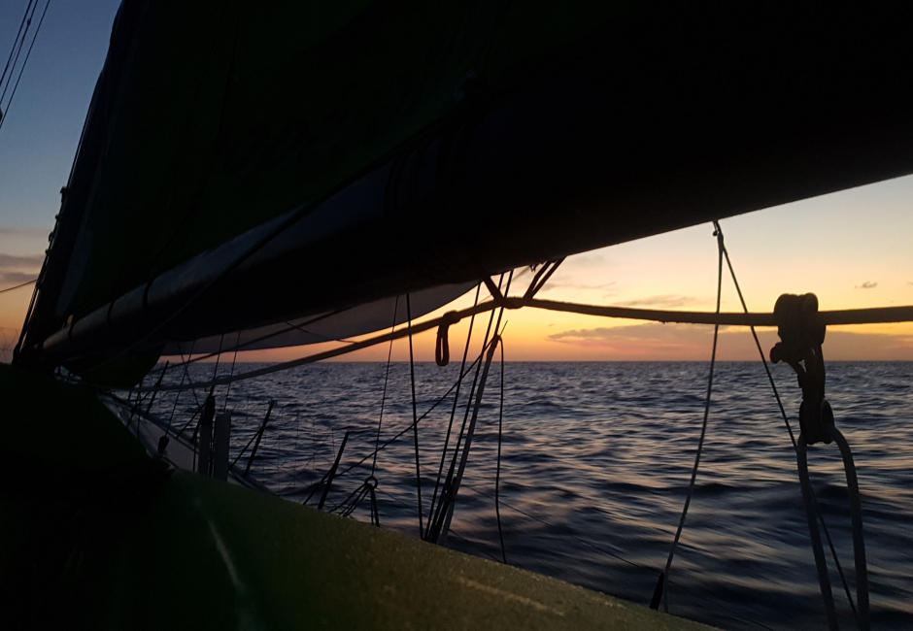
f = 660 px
Q1. What is the real-world size of the pulley shackle at its longest?
A1. 20.2 cm.

Q2. Compute the depth of the pulley shackle in camera coordinates.
A2. 88.7 cm.

Q3. Quick check: width of the pulley shackle?
A3. 6.8 cm.

